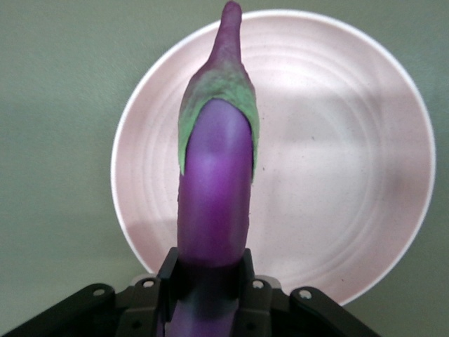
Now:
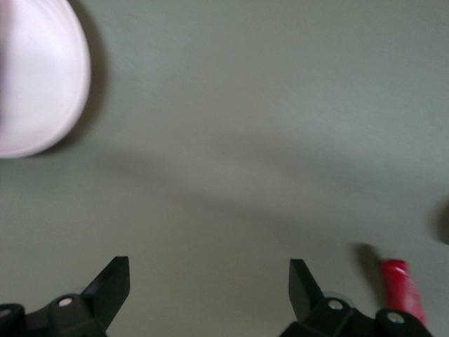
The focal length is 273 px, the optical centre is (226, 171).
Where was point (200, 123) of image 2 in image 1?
out of view
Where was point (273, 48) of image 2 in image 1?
out of view
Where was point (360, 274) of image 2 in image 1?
out of view
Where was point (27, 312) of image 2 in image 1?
on the gripper
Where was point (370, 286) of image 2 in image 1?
out of view
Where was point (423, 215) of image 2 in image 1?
out of view
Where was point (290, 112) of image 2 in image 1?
out of view
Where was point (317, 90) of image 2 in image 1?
out of view
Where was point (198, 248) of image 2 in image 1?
out of view
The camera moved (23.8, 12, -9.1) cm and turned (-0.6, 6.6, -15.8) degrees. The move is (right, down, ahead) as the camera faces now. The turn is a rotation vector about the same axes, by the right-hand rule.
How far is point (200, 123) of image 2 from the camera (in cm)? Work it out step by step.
Same point in image 1: out of view, so can't triangulate
Depth ~ 30.7 cm
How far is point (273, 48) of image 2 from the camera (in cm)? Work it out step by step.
Same point in image 1: out of view, so can't triangulate
Depth ~ 29.2 cm
